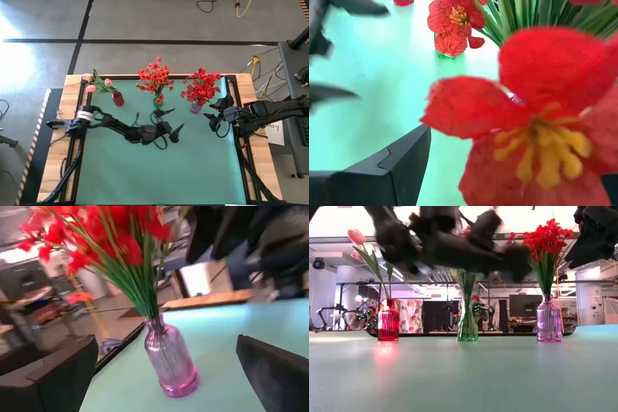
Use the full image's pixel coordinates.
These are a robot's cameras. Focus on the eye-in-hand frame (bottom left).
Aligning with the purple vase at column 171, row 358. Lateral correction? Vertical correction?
1.8 cm right, 10.6 cm down
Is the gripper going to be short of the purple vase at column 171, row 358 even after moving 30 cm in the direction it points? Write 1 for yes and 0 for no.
0
